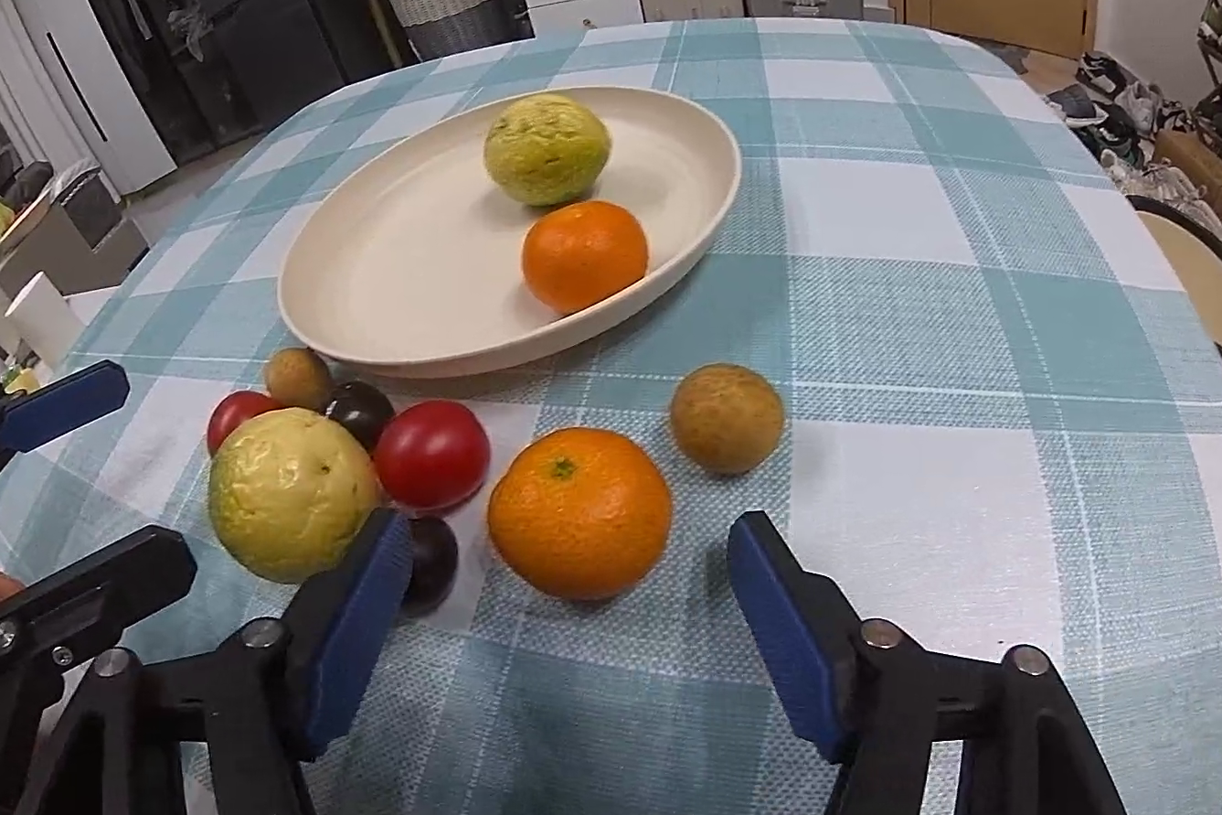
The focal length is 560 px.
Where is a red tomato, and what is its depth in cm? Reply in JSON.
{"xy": [431, 457], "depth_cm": 13.9}
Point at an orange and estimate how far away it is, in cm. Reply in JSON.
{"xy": [579, 519], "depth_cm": 10.9}
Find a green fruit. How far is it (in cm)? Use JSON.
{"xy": [548, 147], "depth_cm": 20.6}
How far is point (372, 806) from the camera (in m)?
0.101
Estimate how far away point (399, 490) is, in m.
0.141
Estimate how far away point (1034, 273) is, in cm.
15.6
